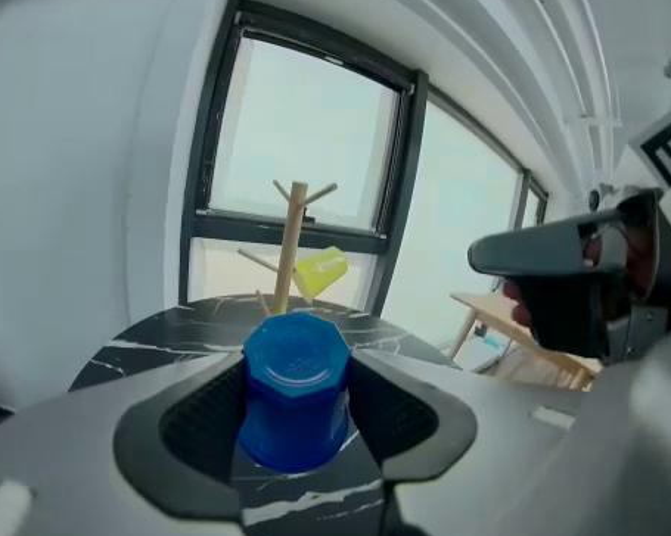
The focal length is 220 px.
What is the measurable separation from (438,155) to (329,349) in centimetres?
141.8

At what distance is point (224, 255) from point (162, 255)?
40.9cm

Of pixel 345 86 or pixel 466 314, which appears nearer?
pixel 345 86

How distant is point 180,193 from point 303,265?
1.667 ft

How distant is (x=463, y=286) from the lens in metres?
1.786

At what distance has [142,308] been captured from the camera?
42.6cm

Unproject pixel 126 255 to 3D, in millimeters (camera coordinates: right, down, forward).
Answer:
(-475, -17, 372)

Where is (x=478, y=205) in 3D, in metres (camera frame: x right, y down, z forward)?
(1.100, -0.447, 1.543)

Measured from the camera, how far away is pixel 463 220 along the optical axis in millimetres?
1488

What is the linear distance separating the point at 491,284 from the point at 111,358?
2722 mm

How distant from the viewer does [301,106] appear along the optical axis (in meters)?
0.768

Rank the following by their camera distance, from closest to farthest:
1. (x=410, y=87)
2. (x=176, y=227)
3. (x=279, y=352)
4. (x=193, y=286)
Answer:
(x=279, y=352) → (x=176, y=227) → (x=193, y=286) → (x=410, y=87)

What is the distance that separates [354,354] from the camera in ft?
0.349

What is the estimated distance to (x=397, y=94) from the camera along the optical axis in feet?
2.998

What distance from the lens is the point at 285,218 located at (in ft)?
2.913

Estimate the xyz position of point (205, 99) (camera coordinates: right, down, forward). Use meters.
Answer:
(-0.403, -0.546, 0.514)

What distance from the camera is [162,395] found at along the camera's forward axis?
57 millimetres

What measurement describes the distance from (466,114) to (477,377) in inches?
65.89

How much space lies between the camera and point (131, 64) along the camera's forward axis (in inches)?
9.19

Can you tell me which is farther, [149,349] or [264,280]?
[264,280]

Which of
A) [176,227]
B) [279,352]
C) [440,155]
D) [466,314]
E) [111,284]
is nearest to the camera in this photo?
[279,352]

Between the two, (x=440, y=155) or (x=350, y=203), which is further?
(x=440, y=155)

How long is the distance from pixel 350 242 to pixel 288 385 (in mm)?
952
